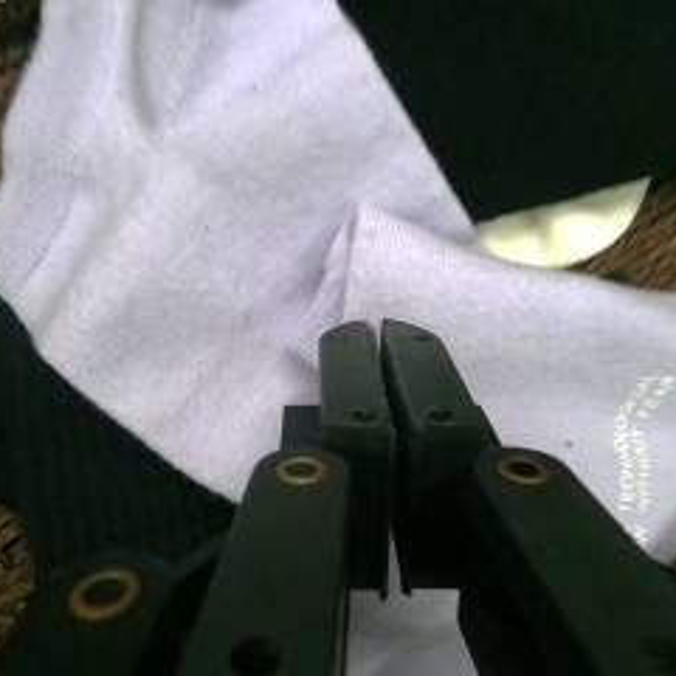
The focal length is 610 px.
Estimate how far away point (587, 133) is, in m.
0.127
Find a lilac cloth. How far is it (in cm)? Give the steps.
Position in the image: (192, 266)
Edges: (205, 482), (440, 176)
Size in pixels = √((440 - 205)² + (482 - 176)²) = 386 px
Actual size ≈ 7.1 cm
Depth = focal length × actual size / size in pixels = 610 × 7.1 / 386 = 11.2 cm
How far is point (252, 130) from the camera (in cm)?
11.5
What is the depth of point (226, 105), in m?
0.114
